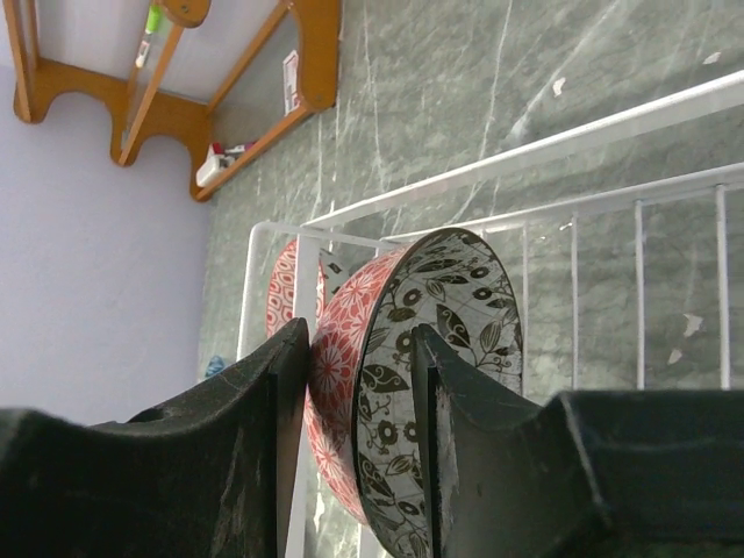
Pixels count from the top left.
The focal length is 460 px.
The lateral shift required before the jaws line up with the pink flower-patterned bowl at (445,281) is 1.1 inches right.
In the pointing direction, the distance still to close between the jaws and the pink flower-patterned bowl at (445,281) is 1.3 inches.
